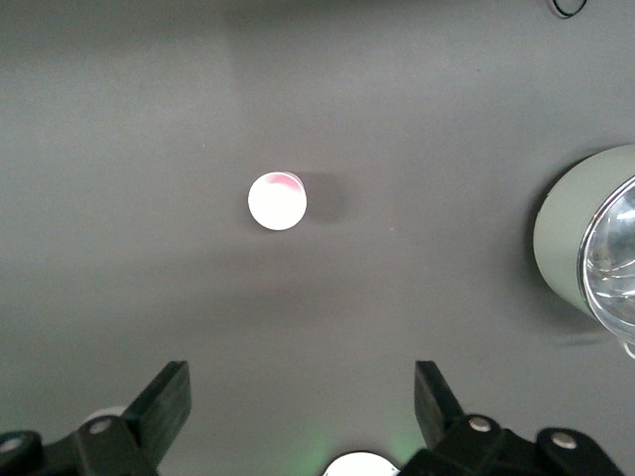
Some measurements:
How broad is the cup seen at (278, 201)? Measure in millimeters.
Looks like 77 mm.
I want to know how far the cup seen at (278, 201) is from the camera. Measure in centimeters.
I'd estimate 51.2 cm.
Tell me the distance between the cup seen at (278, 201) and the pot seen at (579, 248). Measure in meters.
About 0.384 m apart.
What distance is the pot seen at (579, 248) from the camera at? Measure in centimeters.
Around 47.0 cm.
